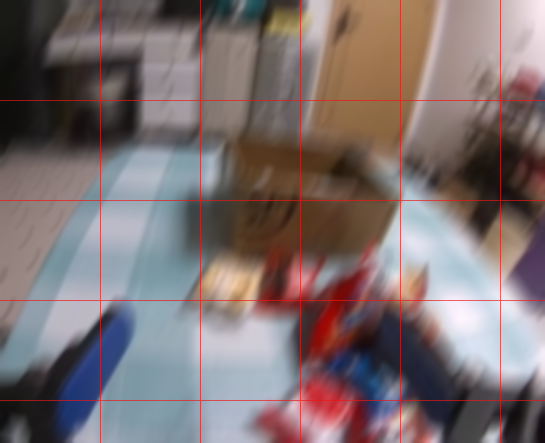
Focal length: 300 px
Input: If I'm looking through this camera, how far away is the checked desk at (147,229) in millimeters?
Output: It's roughly 431 mm from the lens.
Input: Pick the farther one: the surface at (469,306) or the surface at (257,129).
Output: That's the surface at (257,129).
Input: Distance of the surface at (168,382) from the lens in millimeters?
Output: I'd say 246 mm.
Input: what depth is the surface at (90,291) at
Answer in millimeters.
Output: 310 mm or so.
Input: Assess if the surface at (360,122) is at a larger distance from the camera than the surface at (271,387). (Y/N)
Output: Y.
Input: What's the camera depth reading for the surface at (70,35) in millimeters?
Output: Roughly 1353 mm from the viewpoint.
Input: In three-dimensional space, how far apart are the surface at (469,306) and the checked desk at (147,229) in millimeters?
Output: Close to 548 mm.
